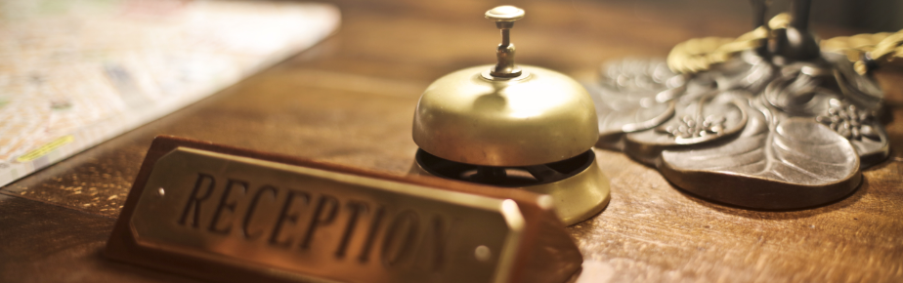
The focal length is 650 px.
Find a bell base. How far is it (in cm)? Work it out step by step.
Location: (548, 179)
Edge pixels: (413, 163), (609, 192)
Apparent span = sqrt((609 - 413)^2 + (192 - 163)^2) = 198 px
True span: about 8.7 cm
Distance from the camera = focal length * true span / apparent span = 650 * 8.7 / 198 = 28.6 cm
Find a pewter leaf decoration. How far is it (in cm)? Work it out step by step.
Location: (751, 128)
Edge pixels: (601, 119), (885, 140)
Apparent span = sqrt((885 - 601)^2 + (140 - 119)^2) = 285 px
True span: about 14.7 cm
Distance from the camera = focal length * true span / apparent span = 650 * 14.7 / 285 = 33.5 cm
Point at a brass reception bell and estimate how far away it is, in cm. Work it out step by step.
Location: (514, 129)
Edge pixels: (430, 86), (608, 181)
Apparent span = sqrt((608 - 430)^2 + (181 - 86)^2) = 202 px
True span: about 8.4 cm
Distance from the camera = focal length * true span / apparent span = 650 * 8.4 / 202 = 27.0 cm
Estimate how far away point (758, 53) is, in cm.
39.1
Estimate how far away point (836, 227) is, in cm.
27.3
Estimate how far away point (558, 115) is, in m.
0.259
